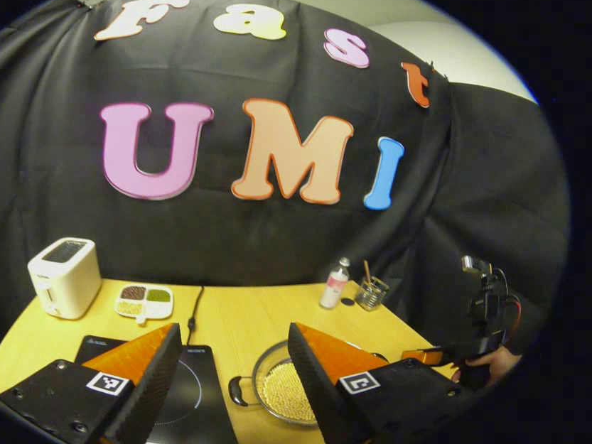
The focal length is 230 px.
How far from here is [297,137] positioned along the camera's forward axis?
0.59 m

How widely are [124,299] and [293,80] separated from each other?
84.1 cm

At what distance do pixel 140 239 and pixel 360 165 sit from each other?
72.9 cm

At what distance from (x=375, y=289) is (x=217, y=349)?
1.788 feet

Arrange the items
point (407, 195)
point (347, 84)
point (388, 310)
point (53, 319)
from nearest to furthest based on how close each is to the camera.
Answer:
point (53, 319), point (347, 84), point (388, 310), point (407, 195)

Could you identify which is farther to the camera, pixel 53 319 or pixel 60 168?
pixel 60 168

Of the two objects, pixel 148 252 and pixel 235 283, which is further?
pixel 235 283

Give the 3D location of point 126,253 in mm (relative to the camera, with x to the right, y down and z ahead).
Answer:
(-476, 104, 512)

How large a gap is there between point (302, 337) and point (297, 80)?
27.09 inches

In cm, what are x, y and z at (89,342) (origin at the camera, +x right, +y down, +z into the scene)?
(-36.4, 26.7, 23.5)

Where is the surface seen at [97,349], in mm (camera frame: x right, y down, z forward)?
(-339, 275, 231)

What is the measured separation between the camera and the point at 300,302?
0.70 meters

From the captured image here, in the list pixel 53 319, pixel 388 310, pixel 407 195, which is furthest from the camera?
pixel 407 195

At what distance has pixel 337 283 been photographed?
0.66 metres

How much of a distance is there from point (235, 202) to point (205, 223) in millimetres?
106

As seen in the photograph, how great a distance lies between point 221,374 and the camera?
13.68 inches

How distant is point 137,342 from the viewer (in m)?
0.09

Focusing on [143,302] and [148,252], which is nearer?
[143,302]

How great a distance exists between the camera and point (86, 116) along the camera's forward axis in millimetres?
346

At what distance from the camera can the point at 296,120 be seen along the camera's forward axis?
1.906 feet

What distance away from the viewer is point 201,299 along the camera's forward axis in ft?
1.89

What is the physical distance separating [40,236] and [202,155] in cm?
59.0

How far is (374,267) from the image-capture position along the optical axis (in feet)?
3.02
